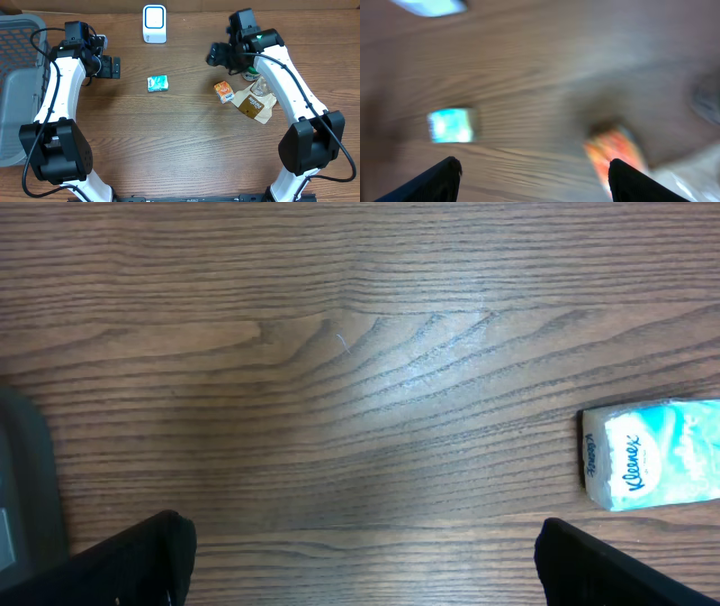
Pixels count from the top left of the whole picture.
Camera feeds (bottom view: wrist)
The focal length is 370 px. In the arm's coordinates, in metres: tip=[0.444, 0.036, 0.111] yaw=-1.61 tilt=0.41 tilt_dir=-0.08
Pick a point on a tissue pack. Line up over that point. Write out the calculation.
Tissue pack: at (651, 454)
Going straight down, the gripper lands at: (355, 454)
Error right in the picture ~ 0.151 m
Error up in the picture ~ 0.006 m
Picture right, in the arm's axes = (cos(yaw), sin(yaw)) = (cos(-1.61), sin(-1.61)) = (-0.039, -0.999)
Picture up, in the arm's axes = (-sin(yaw), cos(yaw)) = (0.999, -0.039)
Move = error right * picture right + error up * picture up = 0.151 * (-0.039, -0.999) + 0.006 * (0.999, -0.039) = (0.000, -0.151) m
Target = tip + move = (0.444, 0.036) + (0.000, -0.151) = (0.444, -0.115) m
Length of the move = sqrt(0.000**2 + (-0.151)**2) = 0.151 m
Lined up before moving (within 0.02 m)? 0.151 >= 0.02, so no
